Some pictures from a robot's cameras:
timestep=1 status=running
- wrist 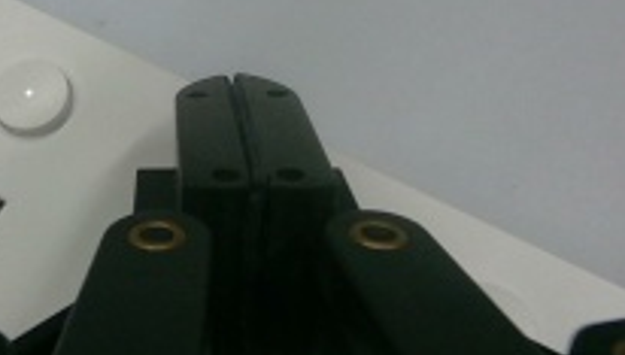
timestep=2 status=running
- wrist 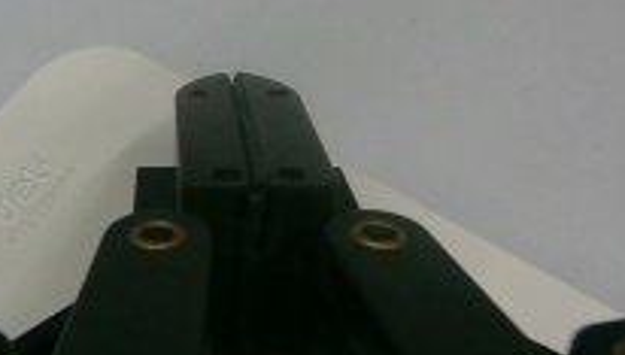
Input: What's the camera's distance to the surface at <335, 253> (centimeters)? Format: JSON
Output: {"estimate_cm": 7.6}
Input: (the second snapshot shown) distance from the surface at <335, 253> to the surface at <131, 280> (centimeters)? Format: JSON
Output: {"estimate_cm": 2.3}
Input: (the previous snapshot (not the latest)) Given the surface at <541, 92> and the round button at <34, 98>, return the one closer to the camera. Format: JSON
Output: {"estimate": "round button at <34, 98>"}
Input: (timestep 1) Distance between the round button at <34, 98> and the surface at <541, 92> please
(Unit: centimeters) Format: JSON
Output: {"estimate_cm": 11.1}
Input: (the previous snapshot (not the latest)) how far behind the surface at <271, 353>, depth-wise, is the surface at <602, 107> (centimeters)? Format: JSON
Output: {"estimate_cm": 7.1}
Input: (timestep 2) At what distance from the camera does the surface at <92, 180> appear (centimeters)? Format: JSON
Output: {"estimate_cm": 10.8}
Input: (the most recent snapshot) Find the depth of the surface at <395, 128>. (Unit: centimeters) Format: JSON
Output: {"estimate_cm": 15.4}
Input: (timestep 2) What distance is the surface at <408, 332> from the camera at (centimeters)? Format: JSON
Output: {"estimate_cm": 6.4}
